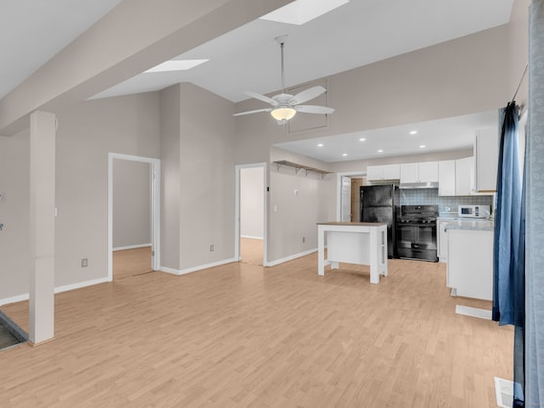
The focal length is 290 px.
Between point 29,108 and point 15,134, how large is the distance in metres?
1.45

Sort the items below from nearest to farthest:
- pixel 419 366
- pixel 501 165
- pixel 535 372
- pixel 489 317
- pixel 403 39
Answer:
pixel 535 372 < pixel 419 366 < pixel 501 165 < pixel 489 317 < pixel 403 39

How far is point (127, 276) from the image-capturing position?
4888mm

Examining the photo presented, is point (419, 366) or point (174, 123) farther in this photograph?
point (174, 123)

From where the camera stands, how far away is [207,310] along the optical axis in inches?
132

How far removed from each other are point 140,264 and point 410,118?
18.4 feet

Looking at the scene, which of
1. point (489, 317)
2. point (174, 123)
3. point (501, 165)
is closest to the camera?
point (501, 165)

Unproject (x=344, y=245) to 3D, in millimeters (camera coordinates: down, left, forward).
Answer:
(727, -1281, 5086)

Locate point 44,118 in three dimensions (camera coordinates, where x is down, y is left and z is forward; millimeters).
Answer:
(-778, 2060, 2577)

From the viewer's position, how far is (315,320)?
9.97 feet

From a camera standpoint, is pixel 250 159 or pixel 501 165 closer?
pixel 501 165

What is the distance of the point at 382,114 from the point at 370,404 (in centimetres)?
390

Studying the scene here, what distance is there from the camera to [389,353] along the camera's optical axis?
93.8 inches

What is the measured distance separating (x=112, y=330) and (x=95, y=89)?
223 cm

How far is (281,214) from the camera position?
238 inches

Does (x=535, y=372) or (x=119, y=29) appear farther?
(x=119, y=29)

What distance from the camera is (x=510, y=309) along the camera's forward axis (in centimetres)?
258

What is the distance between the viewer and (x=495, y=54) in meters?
3.70

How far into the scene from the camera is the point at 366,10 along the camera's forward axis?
3231 millimetres

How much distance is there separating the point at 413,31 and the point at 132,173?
23.9 feet

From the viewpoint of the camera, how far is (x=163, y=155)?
17.4 feet

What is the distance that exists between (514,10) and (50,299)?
558 centimetres

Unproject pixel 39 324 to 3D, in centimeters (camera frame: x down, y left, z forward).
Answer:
(108, 208, 254)
